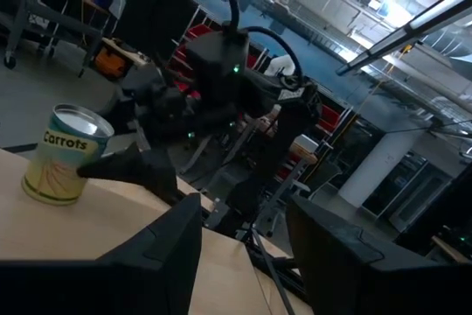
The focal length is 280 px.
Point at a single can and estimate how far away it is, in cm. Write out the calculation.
Location: (64, 166)
Edges: (47, 203), (88, 110)
Size in the image = sqrt((88 - 47)^2 + (203 - 110)^2) = 102 px
True size: about 11.7 cm
Distance = focal length * true size / size in the image = 280 * 11.7 / 102 = 32.1 cm
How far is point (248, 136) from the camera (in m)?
3.225
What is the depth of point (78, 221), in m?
0.326
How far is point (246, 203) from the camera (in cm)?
72.1
